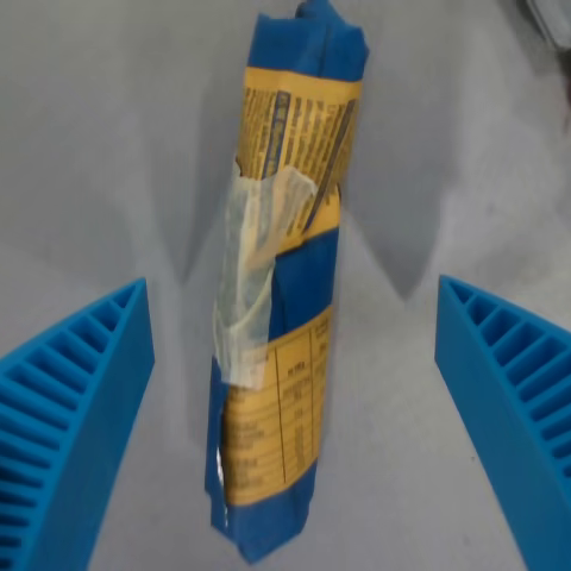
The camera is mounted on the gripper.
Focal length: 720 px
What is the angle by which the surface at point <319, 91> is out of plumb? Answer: around 72°
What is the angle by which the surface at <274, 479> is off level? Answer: around 32°
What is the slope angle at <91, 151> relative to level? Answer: around 0°
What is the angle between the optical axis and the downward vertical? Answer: around 21°
